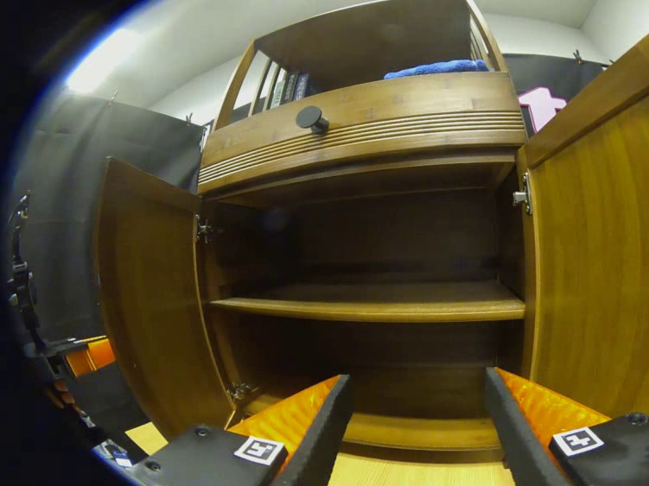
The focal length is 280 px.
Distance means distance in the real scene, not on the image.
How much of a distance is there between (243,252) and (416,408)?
55.3 cm

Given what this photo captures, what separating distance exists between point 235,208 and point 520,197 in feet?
1.825

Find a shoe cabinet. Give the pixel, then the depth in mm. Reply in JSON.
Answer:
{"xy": [373, 140], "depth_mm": 352}

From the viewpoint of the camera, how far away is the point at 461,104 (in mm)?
303

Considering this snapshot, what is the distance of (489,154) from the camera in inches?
11.52

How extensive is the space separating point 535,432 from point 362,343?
0.768m

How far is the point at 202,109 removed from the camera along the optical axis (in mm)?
1603

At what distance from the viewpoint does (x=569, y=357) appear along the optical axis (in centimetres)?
15.0

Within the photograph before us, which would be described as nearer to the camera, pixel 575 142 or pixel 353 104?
pixel 575 142

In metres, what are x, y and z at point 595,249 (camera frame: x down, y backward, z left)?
(0.002, -0.123, -0.186)

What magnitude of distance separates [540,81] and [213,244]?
4.106 ft

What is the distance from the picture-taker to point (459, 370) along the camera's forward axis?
0.623 m

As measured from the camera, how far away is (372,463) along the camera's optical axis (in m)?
0.390

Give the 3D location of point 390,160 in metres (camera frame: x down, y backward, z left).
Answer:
(-0.128, -0.354, -0.083)

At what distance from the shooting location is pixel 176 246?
0.455 metres

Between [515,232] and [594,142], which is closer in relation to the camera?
[594,142]

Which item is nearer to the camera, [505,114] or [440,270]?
[505,114]

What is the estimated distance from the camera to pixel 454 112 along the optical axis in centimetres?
30.6
